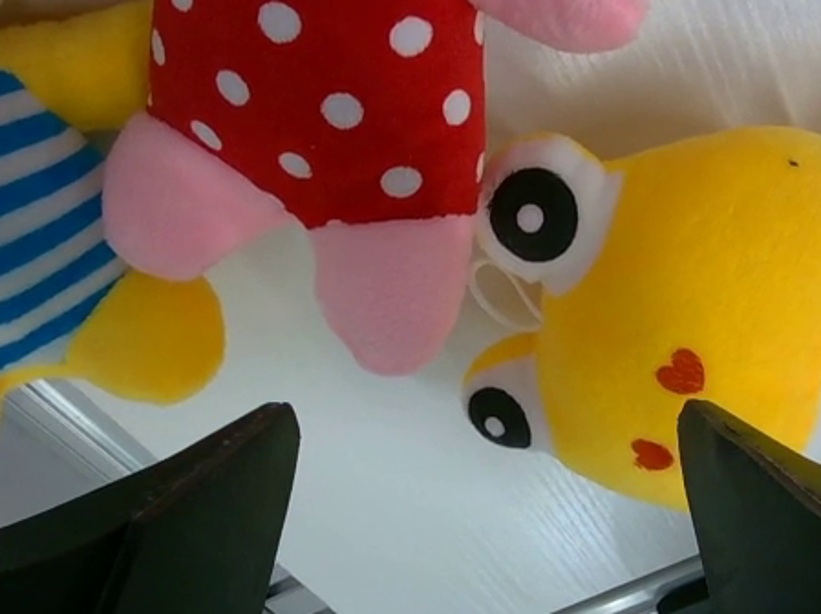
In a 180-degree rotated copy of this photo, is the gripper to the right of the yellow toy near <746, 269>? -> Yes
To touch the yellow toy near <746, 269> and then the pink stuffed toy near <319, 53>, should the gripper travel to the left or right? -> Left
